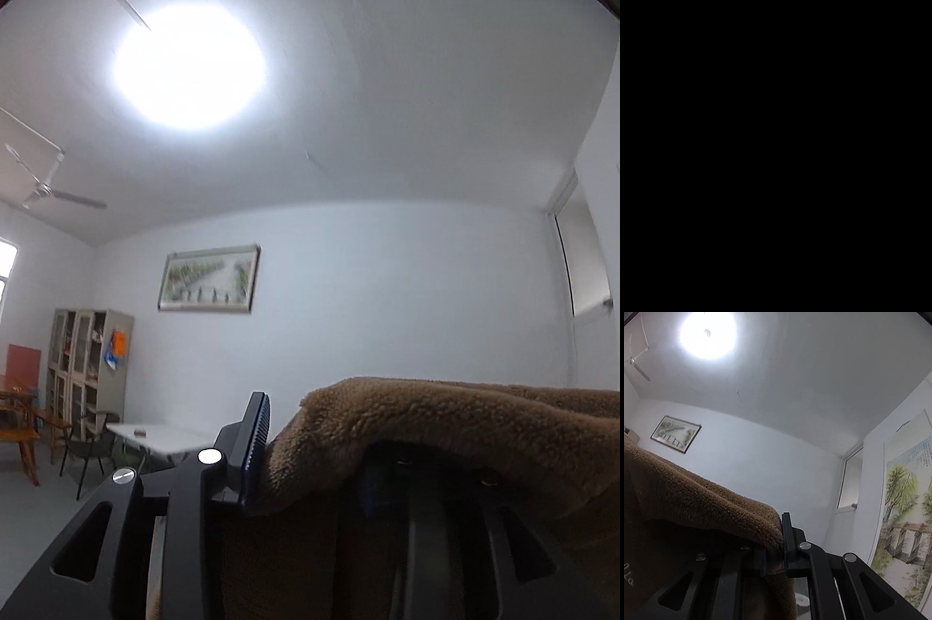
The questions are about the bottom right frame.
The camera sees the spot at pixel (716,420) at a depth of 9.1 ft.
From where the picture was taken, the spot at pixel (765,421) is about 9.1 ft away.
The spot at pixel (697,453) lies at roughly 8.0 ft from the camera.
